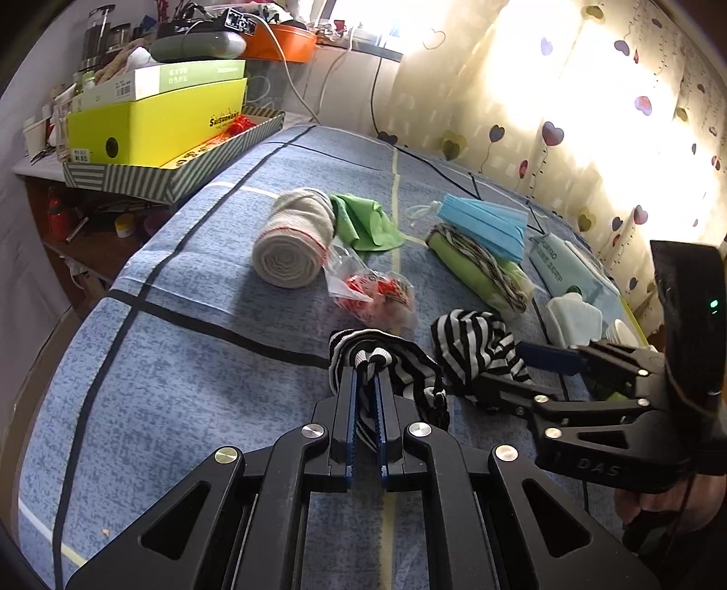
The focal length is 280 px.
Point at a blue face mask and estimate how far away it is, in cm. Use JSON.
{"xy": [495, 226], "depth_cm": 21.3}
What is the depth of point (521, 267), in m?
0.309
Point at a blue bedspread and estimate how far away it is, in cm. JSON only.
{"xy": [177, 394], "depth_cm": 11.1}
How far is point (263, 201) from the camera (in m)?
0.233
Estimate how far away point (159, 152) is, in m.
0.228
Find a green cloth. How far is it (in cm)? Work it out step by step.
Pixel: (364, 226)
Opposite edges: (366, 198), (367, 250)
Size in the image = sqrt((367 - 366)^2 + (250 - 198)^2) = 52 px
Actual size ≈ 4.2 cm
Distance = focal length * actual size / size in the image = 280 * 4.2 / 52 = 22.6 cm
